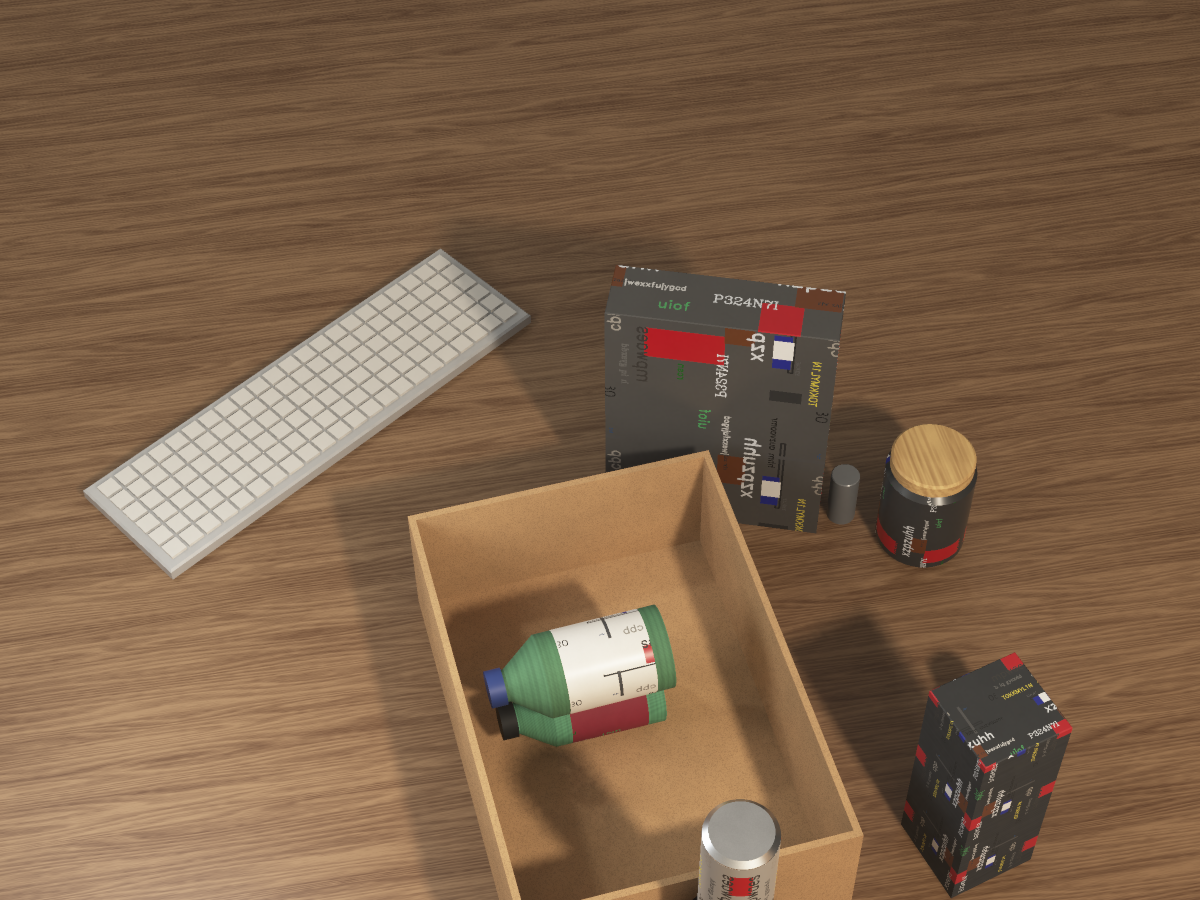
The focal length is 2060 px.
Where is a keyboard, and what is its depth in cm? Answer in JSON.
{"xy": [304, 412], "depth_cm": 190.9}
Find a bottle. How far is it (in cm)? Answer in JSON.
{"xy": [587, 665], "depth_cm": 159.6}
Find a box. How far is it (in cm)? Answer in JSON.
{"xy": [984, 773], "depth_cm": 145.9}
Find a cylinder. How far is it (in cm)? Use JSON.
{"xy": [843, 494], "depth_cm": 180.5}
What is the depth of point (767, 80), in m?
2.225
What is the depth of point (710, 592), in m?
1.789
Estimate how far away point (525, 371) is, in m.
1.959
